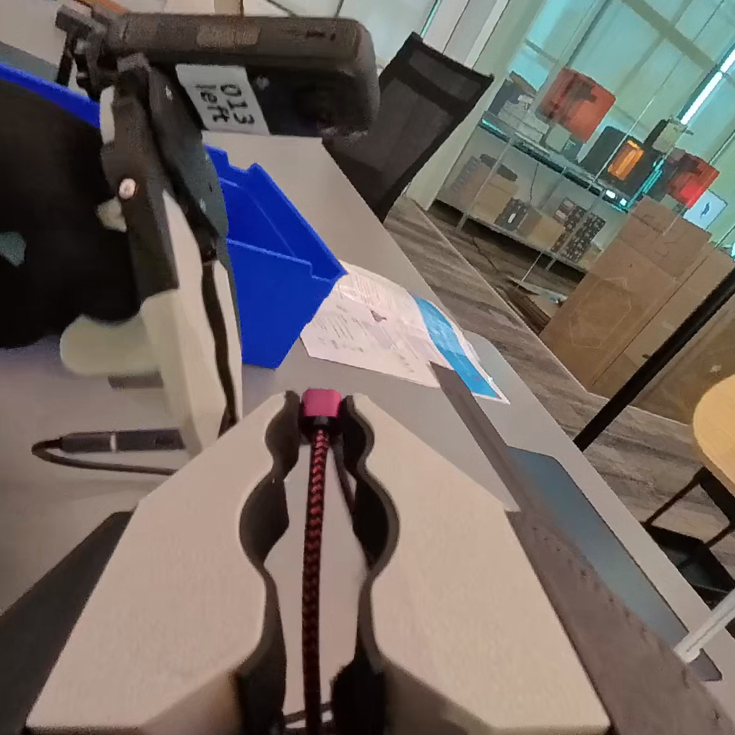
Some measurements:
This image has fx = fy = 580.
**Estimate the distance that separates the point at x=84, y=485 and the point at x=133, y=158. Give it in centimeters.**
17.4 centimetres

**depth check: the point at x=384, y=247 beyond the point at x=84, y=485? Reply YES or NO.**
YES

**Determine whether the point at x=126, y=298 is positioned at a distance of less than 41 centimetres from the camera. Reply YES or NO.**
YES

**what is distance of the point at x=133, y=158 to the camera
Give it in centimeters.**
20.6 centimetres

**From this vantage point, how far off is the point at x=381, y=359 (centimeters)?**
62.6 centimetres

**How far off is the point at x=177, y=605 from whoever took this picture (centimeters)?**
7.2 centimetres

